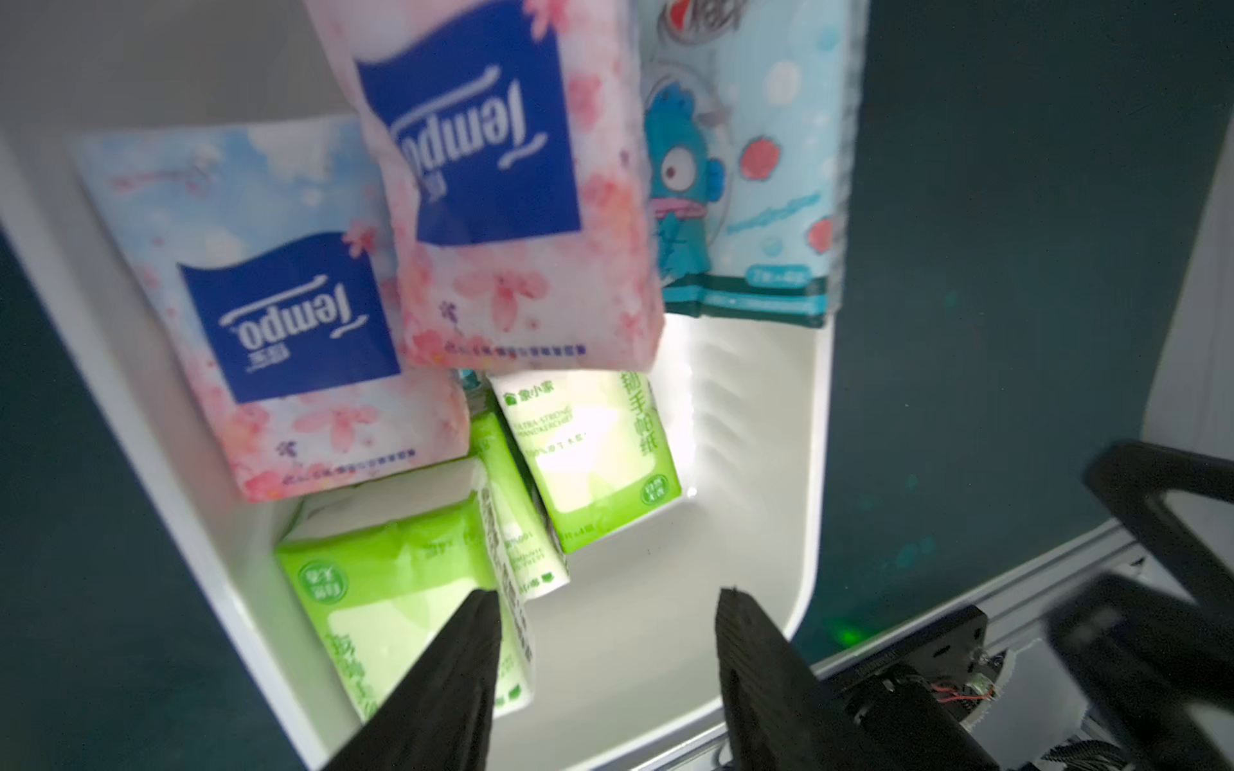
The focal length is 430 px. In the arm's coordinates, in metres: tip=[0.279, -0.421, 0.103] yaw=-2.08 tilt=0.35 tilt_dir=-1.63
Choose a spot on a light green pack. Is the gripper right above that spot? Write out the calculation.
Light green pack: pixel (585, 419)
Where the gripper would land: (563, 490)
Error right in the picture ≈ 0.008 m
Error up in the picture ≈ 0.022 m
Picture right, in the arm's axes = (cos(yaw), sin(yaw)) = (cos(-2.08), sin(-2.08)) = (-0.487, -0.873)
Picture up, in the arm's axes = (-sin(yaw), cos(yaw)) = (0.873, -0.487)
Move = error right * picture right + error up * picture up = 0.008 * (-0.487, -0.873) + 0.022 * (0.873, -0.487) = (0.015, -0.018) m
New position = tip + move = (0.279, -0.421) + (0.015, -0.018) = (0.294, -0.439) m
Length of the move = sqrt(0.015^2 + (-0.018)^2) = 0.023 m
Lined up (within 0.02 m)? 0.023 >= 0.02, so no
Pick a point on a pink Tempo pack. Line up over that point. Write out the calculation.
Pink Tempo pack: pixel (495, 97)
Where the gripper would land: (563, 490)
Error right in the picture ≈ -0.016 m
Error up in the picture ≈ 0.094 m
Picture right, in the arm's axes = (cos(yaw), sin(yaw)) = (cos(-2.08), sin(-2.08)) = (-0.487, -0.873)
Picture up, in the arm's axes = (-sin(yaw), cos(yaw)) = (0.873, -0.487)
Move = error right * picture right + error up * picture up = -0.016 * (-0.487, -0.873) + 0.094 * (0.873, -0.487) = (0.090, -0.032) m
New position = tip + move = (0.279, -0.421) + (0.090, -0.032) = (0.369, -0.453) m
Length of the move = sqrt(0.090^2 + (-0.032)^2) = 0.096 m
Lined up before the move (within 0.02 m)? 0.096 >= 0.02, so no
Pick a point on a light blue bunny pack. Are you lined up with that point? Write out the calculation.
Light blue bunny pack: pixel (752, 68)
Where the gripper would land: (563, 490)
Error right in the picture ≈ 0.032 m
Error up in the picture ≈ 0.104 m
Picture right, in the arm's axes = (cos(yaw), sin(yaw)) = (cos(-2.08), sin(-2.08)) = (-0.487, -0.873)
Picture up, in the arm's axes = (-sin(yaw), cos(yaw)) = (0.873, -0.487)
Move = error right * picture right + error up * picture up = 0.032 * (-0.487, -0.873) + 0.104 * (0.873, -0.487) = (0.075, -0.079) m
New position = tip + move = (0.279, -0.421) + (0.075, -0.079) = (0.354, -0.500) m
Length of the move = sqrt(0.075^2 + (-0.079)^2) = 0.109 m
Lined up (within 0.02 m)? 0.109 >= 0.02, so no
